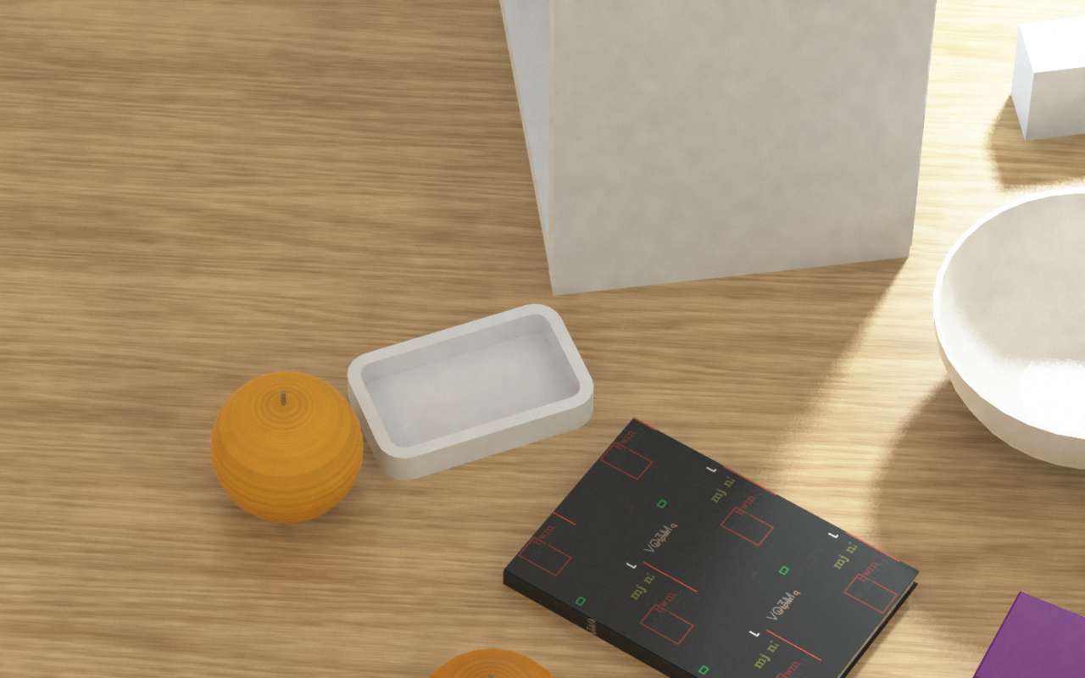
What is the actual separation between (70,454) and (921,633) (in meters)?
0.47

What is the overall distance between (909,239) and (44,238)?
1.591 feet

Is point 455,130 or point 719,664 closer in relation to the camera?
point 719,664

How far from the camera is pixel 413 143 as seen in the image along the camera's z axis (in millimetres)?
2528

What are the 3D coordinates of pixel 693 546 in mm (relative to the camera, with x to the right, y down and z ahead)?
(80, 110, 2334)

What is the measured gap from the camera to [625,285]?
2.46 meters

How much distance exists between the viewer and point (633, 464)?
2368mm

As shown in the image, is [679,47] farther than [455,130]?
No

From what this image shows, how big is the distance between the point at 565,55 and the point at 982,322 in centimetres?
28.9

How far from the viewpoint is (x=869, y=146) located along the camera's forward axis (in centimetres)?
239.6

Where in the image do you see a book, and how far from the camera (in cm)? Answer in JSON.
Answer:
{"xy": [706, 569], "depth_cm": 232.4}

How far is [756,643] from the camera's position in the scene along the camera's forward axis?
2.29 metres

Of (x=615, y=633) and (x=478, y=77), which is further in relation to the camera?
(x=478, y=77)

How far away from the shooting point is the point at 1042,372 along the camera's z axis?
7.933 feet

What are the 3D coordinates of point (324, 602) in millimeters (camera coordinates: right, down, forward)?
(-115, 139, 2326)

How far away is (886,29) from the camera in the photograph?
232.4 centimetres

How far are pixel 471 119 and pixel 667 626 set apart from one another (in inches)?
14.94

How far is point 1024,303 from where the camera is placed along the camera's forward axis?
2.43 meters
